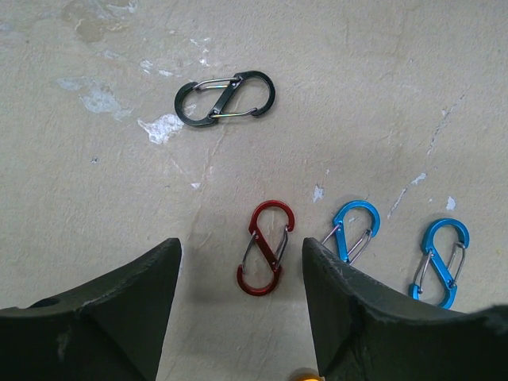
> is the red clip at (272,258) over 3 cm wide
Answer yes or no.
No.
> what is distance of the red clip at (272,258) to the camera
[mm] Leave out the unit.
162
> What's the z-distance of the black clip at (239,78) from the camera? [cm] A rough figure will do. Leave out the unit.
15
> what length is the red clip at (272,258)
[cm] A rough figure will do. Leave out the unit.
5
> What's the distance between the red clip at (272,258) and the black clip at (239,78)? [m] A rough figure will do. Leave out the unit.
0.09
